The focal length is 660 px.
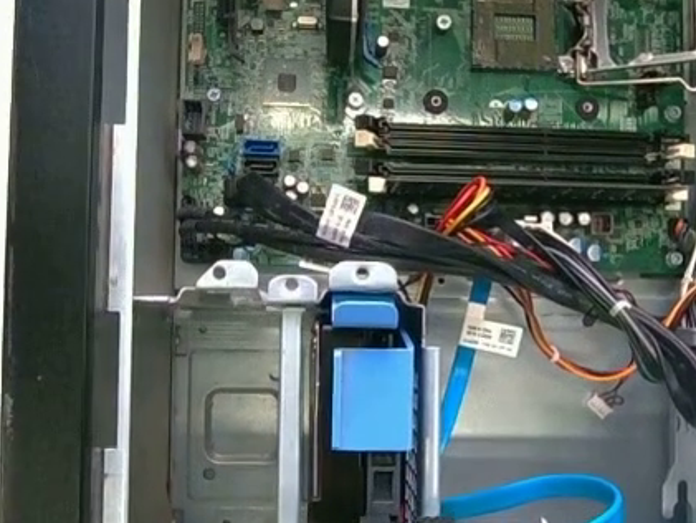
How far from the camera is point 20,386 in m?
0.146

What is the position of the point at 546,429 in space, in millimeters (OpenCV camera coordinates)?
(99, 84, 323)

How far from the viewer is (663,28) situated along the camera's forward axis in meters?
0.325

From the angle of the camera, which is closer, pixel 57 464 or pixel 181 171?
pixel 57 464

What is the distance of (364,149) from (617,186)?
0.114 meters

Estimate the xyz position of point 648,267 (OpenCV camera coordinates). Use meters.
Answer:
(0.147, 0.003, 0.316)

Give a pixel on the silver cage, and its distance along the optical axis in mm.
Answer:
(225, 437), 313 mm

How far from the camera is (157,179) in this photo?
258 millimetres

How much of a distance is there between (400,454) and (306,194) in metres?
0.165

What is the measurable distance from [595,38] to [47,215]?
0.270 meters

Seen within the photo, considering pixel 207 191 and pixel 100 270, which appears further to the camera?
pixel 207 191

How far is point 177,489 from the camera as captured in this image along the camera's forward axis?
30.9cm

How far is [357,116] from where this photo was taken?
0.979 feet

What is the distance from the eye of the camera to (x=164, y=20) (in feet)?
0.893

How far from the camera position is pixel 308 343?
0.172 m

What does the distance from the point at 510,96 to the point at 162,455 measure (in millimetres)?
233

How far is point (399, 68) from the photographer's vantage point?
31.8 centimetres
